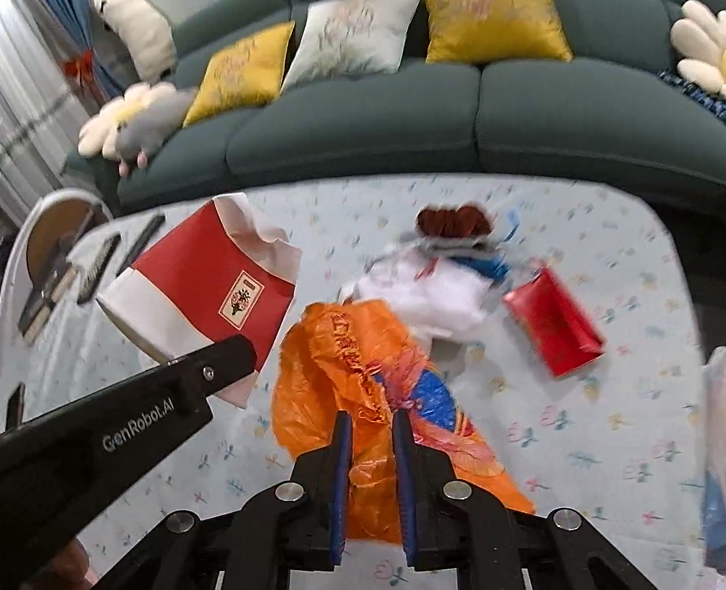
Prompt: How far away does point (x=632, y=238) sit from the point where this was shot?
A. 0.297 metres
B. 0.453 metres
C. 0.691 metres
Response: A.

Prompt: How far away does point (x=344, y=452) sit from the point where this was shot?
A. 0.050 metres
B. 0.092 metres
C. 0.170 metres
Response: B.

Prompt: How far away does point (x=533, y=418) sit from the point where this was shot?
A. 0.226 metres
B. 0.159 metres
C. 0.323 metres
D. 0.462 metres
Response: A.

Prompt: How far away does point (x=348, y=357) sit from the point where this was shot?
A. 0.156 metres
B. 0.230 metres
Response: A.

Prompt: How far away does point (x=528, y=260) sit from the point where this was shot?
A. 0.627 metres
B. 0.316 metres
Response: B.

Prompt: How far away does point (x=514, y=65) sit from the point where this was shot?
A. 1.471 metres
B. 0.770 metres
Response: B.

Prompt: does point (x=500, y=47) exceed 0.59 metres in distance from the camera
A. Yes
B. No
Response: A.

